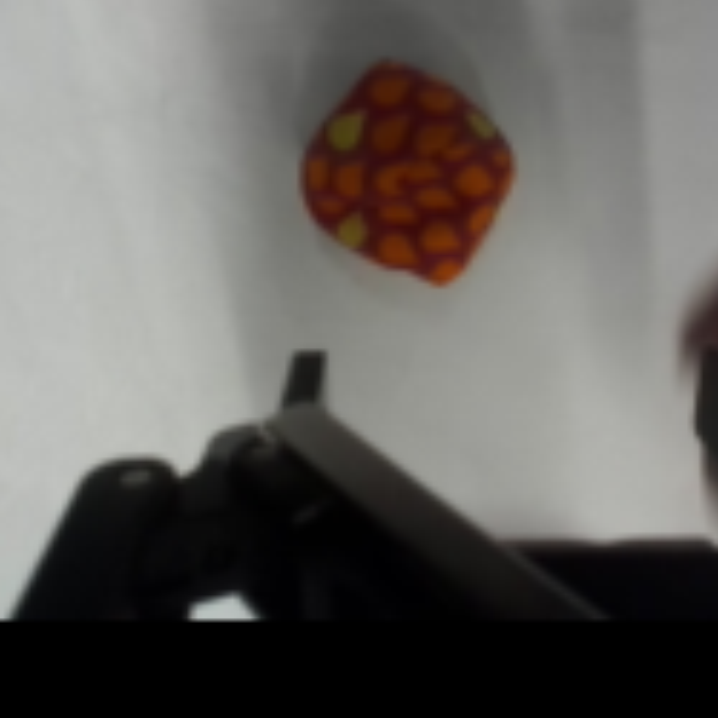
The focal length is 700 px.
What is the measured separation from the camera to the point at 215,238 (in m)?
0.26

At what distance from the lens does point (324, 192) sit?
21.3 cm

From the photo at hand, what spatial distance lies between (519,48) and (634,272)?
0.10m

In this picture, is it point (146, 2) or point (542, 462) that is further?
point (542, 462)

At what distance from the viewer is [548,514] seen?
0.30 metres

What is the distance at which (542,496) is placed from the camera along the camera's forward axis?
30.2 centimetres

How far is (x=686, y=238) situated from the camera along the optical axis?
10.09 inches

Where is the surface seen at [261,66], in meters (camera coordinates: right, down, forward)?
(-0.035, -0.103, 0.235)

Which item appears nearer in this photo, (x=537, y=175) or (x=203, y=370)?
(x=537, y=175)

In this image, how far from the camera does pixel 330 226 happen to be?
21.9cm

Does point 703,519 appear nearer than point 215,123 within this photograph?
No

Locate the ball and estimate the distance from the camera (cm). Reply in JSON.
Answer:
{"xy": [410, 175], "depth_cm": 19.9}

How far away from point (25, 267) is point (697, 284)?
25.8 cm

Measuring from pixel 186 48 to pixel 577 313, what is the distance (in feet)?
0.57

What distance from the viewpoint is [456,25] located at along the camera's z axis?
22.8 centimetres

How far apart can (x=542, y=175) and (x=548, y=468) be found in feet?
0.40

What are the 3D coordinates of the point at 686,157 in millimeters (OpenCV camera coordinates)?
(120, -73, 244)

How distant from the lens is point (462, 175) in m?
0.20
